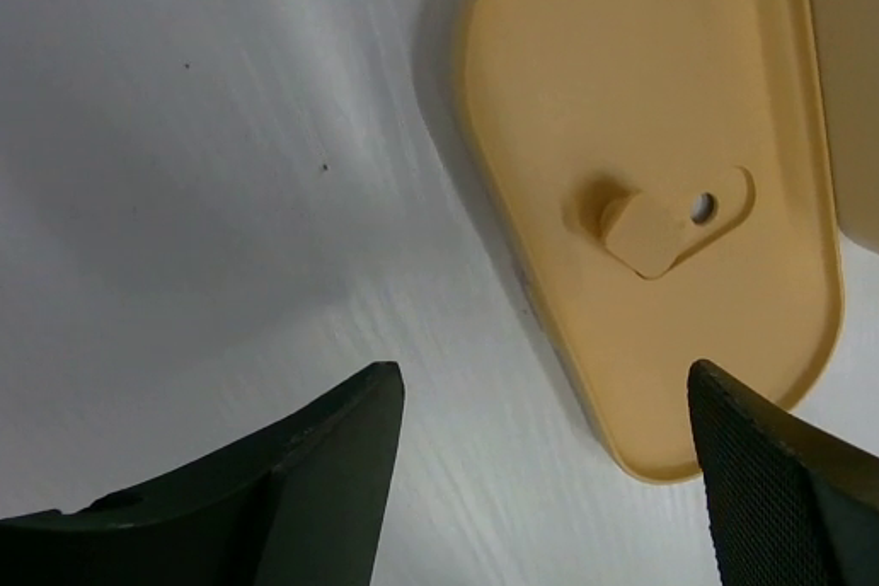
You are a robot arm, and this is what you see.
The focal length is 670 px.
For alignment with the adjoining tan oval tray located at <641, 99>, would you move the gripper left or right? Reply in plain English.
From the hand's current position, the adjoining tan oval tray located at <641, 99> is to the right.
How far from the camera would you say the adjoining tan oval tray located at <641, 99> is (mm)? Reply in plain English.
From the lens, the adjoining tan oval tray located at <641, 99> is about 174mm away.
